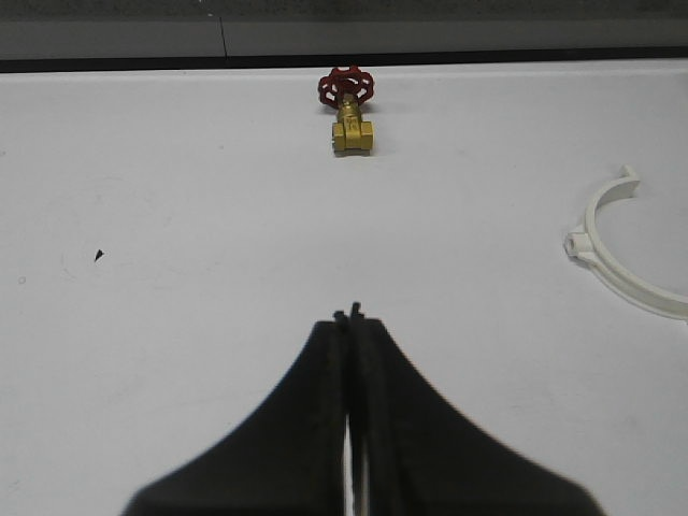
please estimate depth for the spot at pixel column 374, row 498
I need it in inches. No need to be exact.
3 inches
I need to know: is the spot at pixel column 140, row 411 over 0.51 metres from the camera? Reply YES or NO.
NO
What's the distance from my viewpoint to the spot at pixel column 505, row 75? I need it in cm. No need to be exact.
55 centimetres
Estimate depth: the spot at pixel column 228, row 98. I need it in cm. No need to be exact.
51 centimetres
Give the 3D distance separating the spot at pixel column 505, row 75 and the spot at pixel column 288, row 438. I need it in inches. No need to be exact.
21 inches
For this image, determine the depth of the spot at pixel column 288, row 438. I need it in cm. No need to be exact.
7 centimetres
